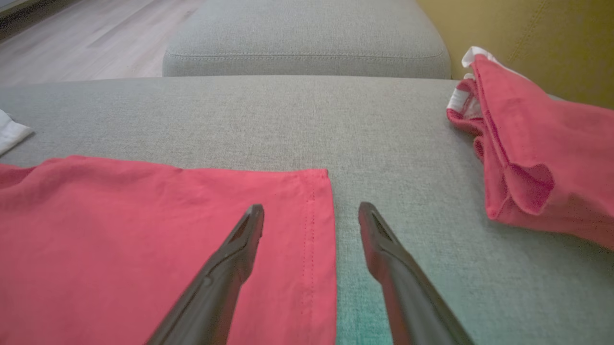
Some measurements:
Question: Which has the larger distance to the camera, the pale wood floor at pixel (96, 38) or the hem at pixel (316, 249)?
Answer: the pale wood floor

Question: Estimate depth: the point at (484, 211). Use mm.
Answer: 154 millimeters

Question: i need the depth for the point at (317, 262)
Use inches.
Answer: 5.0 inches

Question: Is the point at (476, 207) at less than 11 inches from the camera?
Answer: yes

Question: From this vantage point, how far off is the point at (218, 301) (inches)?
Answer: 2.5 inches

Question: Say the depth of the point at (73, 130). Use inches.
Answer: 8.0 inches

